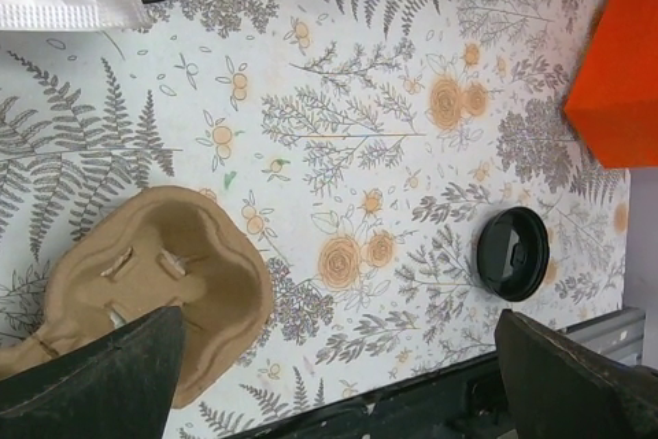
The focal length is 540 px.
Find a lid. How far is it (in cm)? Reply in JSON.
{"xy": [513, 244], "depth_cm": 53.0}
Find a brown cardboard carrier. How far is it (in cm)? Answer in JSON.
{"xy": [169, 248], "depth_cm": 31.6}
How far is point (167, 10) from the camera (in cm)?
30.4
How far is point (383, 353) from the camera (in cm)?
44.2
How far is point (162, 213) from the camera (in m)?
0.282
